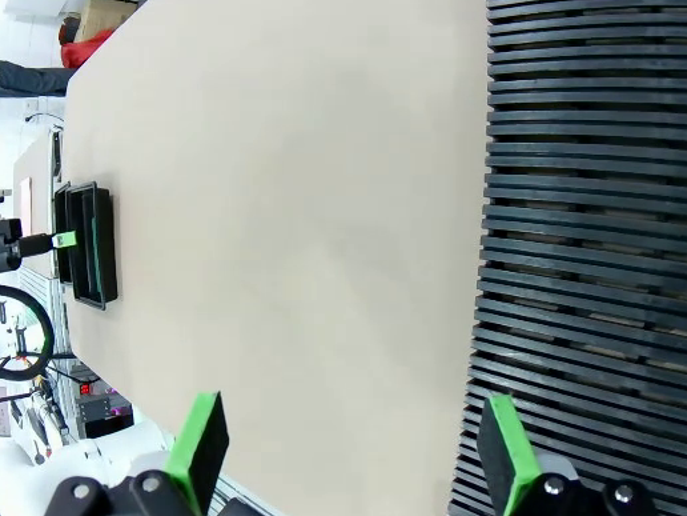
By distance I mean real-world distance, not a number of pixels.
The straight-line distance between the point at (645, 0) and the point at (188, 302) is 486 mm.
The camera is separated from the point at (446, 176) by 273 mm.
The point at (645, 0) is at a depth of 163 mm.
By my estimate, the point at (188, 302) is 501 mm from the camera.
The distance from the camera to the point at (348, 440) comes out to 345 mm.
The camera sees the point at (583, 72) at a depth of 196 mm.
Weighing the point at (473, 260) against the point at (570, 18) for camera distance, the nearer is the point at (570, 18).
